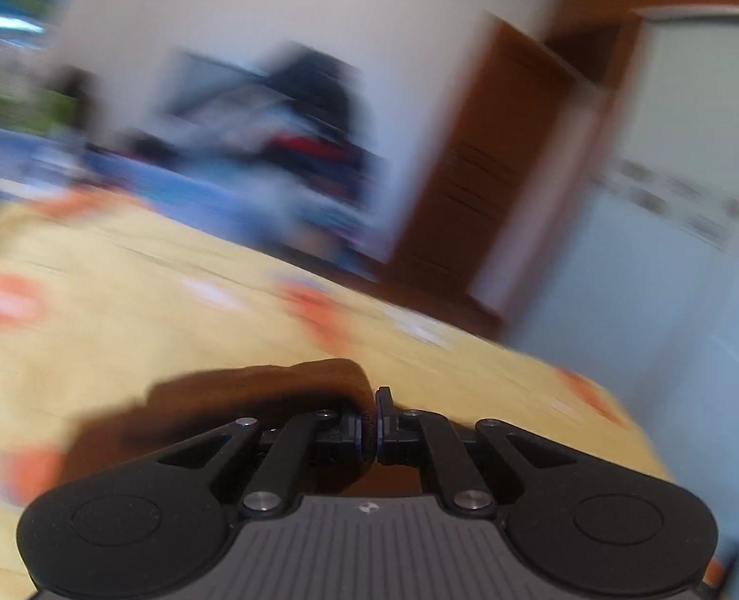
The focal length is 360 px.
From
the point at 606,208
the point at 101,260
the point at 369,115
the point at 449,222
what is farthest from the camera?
the point at 449,222

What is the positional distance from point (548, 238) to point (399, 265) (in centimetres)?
122.2

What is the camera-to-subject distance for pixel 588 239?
1.209m

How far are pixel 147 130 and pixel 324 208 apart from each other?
139.4 cm

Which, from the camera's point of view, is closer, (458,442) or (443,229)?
(458,442)

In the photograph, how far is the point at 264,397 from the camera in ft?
0.417

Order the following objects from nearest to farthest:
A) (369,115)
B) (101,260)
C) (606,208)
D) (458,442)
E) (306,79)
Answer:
(458,442), (101,260), (606,208), (306,79), (369,115)

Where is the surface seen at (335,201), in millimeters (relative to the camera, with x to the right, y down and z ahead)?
(-181, -526, 1860)

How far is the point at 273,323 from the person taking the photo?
414mm

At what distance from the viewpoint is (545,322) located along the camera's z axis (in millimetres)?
1340

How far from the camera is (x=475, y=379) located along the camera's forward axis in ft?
1.635

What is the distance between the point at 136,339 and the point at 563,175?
2593 millimetres

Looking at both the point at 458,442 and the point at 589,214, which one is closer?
the point at 458,442

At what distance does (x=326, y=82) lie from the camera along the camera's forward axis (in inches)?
64.27

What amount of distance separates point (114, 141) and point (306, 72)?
1.451 metres

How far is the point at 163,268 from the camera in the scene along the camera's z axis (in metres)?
0.404

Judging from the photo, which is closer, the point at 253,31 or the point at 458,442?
the point at 458,442

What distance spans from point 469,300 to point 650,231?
71.56 inches

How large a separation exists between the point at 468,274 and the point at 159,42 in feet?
9.161

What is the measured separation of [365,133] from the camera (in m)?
2.085

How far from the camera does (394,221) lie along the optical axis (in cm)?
236.7

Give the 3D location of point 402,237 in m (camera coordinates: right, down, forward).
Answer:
(0.225, -0.425, 2.422)

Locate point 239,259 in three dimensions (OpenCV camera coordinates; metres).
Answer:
(-0.200, -0.063, 0.523)
